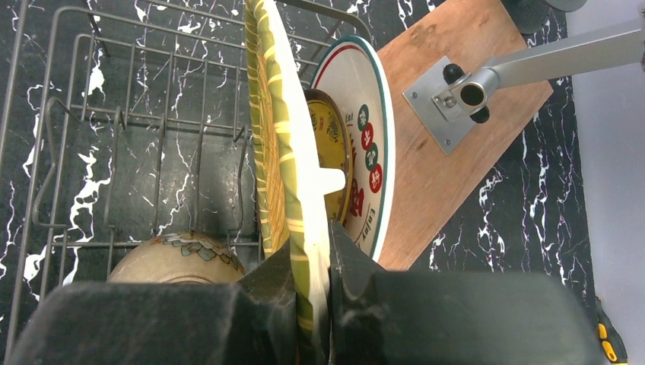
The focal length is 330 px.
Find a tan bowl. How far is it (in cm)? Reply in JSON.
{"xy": [184, 258], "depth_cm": 23.5}
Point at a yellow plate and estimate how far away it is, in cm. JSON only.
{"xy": [330, 128], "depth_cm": 25.6}
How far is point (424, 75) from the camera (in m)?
0.426
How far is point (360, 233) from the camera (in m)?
0.217
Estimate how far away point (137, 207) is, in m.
0.292
